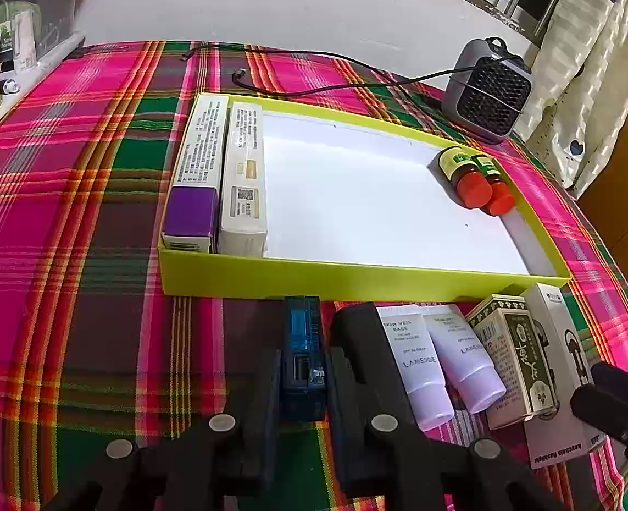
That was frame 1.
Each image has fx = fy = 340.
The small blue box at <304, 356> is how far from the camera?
11.6 centimeters.
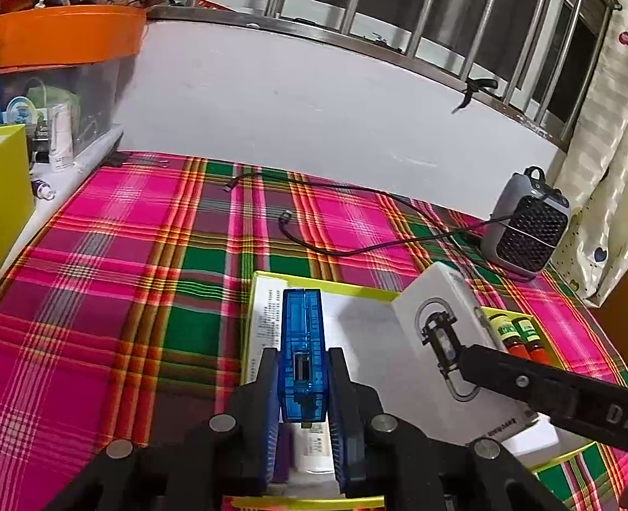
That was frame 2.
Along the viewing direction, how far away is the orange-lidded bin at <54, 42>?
25.2 centimeters.
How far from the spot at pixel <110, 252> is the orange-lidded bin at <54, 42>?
29.1 centimeters.
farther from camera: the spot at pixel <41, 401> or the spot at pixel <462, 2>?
The spot at pixel <462, 2>.
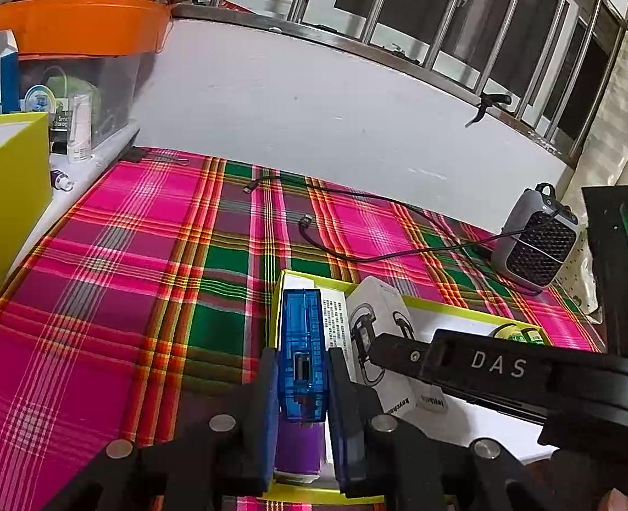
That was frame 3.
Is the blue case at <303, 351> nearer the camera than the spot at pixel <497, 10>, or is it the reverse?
The blue case at <303, 351>.
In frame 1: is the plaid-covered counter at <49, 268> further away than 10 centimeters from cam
Yes.
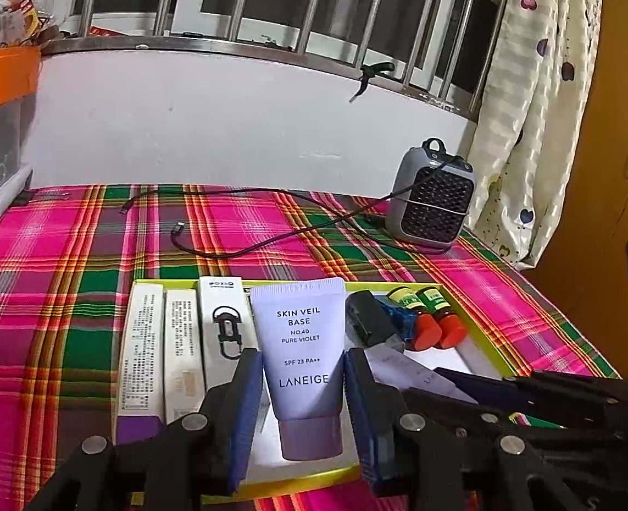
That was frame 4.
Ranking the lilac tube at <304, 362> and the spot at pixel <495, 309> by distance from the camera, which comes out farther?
The spot at pixel <495, 309>.
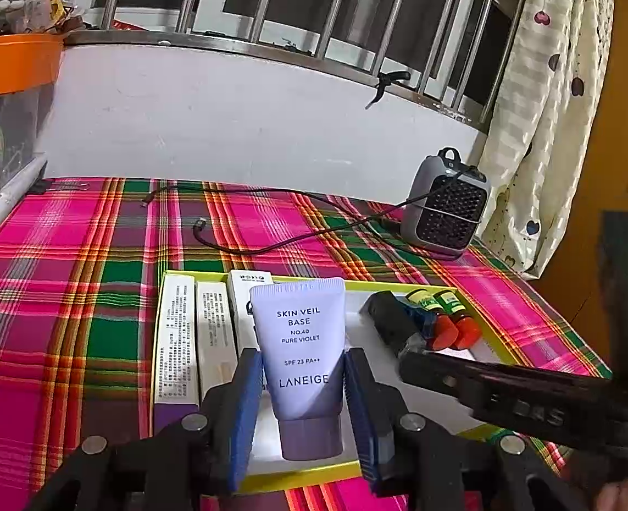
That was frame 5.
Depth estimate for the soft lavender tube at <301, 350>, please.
11.9 centimeters.
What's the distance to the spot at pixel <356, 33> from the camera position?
67.4 centimeters.
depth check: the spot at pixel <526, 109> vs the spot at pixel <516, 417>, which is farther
The spot at pixel <526, 109>.
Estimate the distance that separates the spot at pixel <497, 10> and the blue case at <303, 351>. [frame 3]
89.5 centimeters.
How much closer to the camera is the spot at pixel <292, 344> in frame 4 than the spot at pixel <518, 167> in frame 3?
60.6 centimeters.
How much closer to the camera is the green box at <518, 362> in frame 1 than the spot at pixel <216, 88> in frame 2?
39.0 centimeters.
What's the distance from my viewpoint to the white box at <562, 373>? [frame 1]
13.9 centimeters.
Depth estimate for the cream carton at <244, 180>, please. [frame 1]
16.3 centimeters.
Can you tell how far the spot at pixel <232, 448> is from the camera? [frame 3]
7.2 centimeters.
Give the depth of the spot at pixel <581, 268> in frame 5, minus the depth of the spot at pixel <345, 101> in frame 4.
23.2 centimeters.
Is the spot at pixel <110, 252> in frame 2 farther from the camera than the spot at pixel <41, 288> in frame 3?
Yes.
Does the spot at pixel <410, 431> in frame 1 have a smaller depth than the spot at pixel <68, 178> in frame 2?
Yes.
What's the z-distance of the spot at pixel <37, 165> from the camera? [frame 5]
41.4 centimeters.
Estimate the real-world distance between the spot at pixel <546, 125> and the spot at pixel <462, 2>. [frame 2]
41.0 centimeters.
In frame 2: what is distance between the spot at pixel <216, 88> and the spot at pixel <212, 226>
35.1 centimeters.
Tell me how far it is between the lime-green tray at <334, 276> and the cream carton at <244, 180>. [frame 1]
6.5 centimeters.
